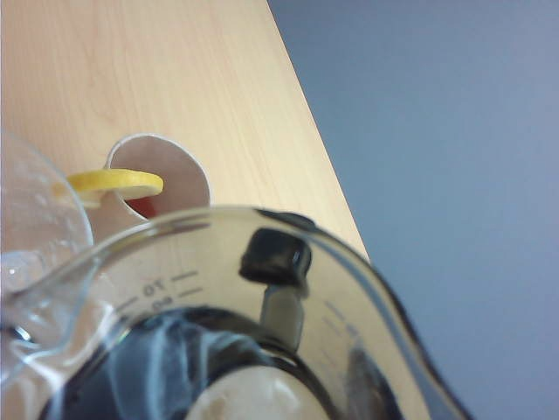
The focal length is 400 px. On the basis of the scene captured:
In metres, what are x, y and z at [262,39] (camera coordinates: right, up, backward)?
(-0.038, 0.293, -0.692)

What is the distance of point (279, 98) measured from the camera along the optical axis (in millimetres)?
638

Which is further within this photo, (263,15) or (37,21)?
(263,15)

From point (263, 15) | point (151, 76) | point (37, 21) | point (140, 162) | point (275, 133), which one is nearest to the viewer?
point (140, 162)

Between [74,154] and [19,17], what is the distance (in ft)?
0.463

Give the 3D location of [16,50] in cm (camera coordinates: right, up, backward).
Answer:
(-22.8, 13.4, -33.7)

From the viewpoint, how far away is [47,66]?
1.156ft

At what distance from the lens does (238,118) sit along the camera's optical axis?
530 millimetres

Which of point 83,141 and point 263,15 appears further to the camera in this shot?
point 263,15

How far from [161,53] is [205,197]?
26.7 cm

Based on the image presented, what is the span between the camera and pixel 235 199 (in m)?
0.454

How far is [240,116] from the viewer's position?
536mm

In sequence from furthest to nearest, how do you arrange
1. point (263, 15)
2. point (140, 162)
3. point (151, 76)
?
1. point (263, 15)
2. point (151, 76)
3. point (140, 162)

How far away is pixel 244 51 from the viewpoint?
62.5cm

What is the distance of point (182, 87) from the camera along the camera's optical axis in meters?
0.474

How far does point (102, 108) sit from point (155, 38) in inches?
5.98

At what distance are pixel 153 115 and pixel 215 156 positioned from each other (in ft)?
0.264

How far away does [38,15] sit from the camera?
37.1 centimetres

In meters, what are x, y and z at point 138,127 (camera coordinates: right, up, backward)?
(-0.146, 0.081, -0.398)

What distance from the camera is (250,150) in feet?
1.699

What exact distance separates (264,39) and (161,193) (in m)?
0.474

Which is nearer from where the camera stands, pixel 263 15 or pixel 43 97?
pixel 43 97

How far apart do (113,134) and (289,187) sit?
24.2 centimetres
